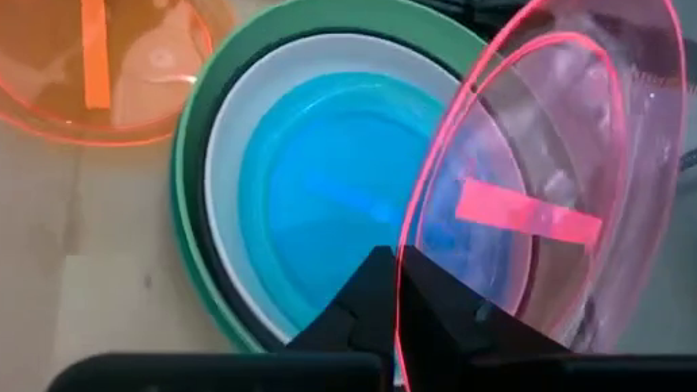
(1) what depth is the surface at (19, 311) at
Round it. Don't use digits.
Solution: eighteen centimetres
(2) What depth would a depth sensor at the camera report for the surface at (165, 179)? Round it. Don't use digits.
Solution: twenty-three centimetres
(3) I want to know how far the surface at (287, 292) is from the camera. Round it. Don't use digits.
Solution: eighteen centimetres
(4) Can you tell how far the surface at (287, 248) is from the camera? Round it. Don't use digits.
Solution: nineteen centimetres
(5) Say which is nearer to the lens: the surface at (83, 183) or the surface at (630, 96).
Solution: the surface at (630, 96)
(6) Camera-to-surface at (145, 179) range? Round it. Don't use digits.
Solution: twenty-two centimetres
